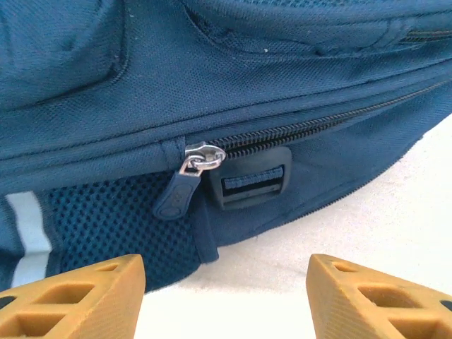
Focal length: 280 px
Tell me how far into the scene the dark buckle near (x=251, y=185) sits, measured from the camera. Give it in cm. Around 11 cm.
distance left right from fingers to the dark buckle near (x=251, y=185)? Give it in cm. Right 1 cm.
